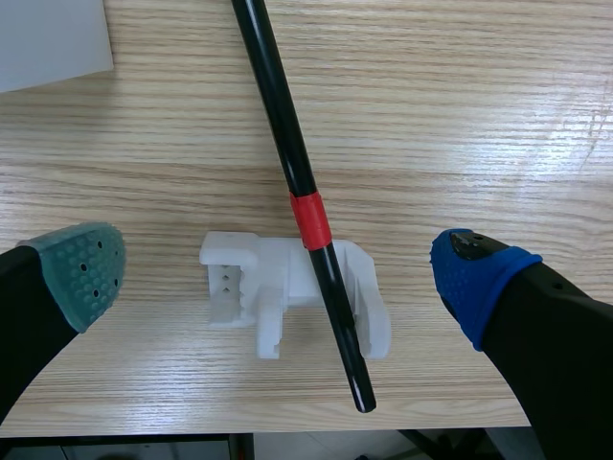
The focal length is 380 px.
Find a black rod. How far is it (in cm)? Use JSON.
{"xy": [286, 144], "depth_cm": 15.1}
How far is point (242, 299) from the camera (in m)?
0.181
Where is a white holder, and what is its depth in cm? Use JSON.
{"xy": [286, 296], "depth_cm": 18.2}
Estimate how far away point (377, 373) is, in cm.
25.3
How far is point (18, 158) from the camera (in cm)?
17.1
